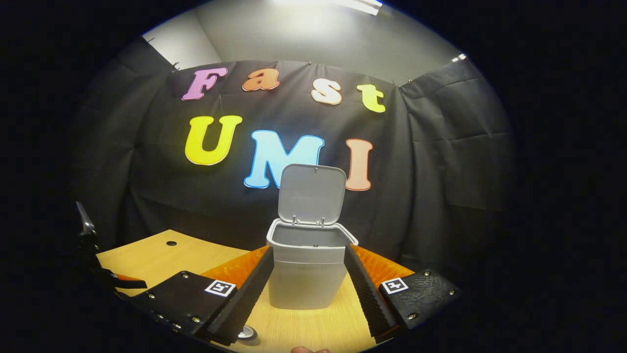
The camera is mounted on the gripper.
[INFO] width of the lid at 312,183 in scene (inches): 7
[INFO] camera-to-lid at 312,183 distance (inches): 17
